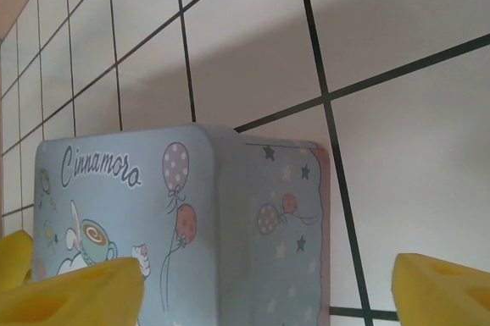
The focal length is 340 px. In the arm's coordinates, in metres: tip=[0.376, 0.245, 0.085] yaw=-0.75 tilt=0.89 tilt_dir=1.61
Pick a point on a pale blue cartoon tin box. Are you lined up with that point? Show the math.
Pale blue cartoon tin box: at (219, 209)
Spot straight below the gripper: (373, 239)
Gap right in the picture ≈ -0.013 m
Gap up in the picture ≈ 0.017 m
Picture right, in the arm's axes = (cos(yaw), sin(yaw)) = (cos(-0.75), sin(-0.75)) = (0.732, -0.682)
Picture up, in the arm's axes = (-sin(yaw), cos(yaw)) = (0.682, 0.732)
Move = gap right * picture right + gap up * picture up = -0.013 * (0.732, -0.682) + 0.017 * (0.682, 0.732) = (0.002, 0.021) m
New position = tip + move = (0.376, 0.245) + (0.002, 0.021) = (0.378, 0.266) m
Distance to move = sqrt(0.002^2 + 0.021^2) = 0.021 m
Lined up (within 0.02 m)? 0.021 >= 0.02, so no
